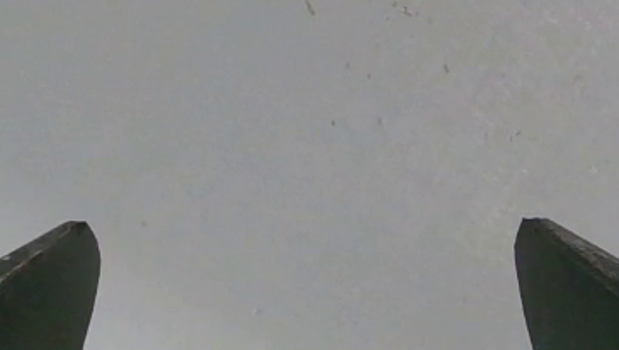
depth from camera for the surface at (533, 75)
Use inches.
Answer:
12.1in.
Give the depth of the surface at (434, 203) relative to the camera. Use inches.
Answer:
11.6in.
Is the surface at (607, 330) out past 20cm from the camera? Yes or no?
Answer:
No.
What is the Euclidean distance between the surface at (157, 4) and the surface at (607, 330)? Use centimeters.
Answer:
17.8cm.
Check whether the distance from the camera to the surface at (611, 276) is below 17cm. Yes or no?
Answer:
Yes.
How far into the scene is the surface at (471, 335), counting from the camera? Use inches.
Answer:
12.4in.
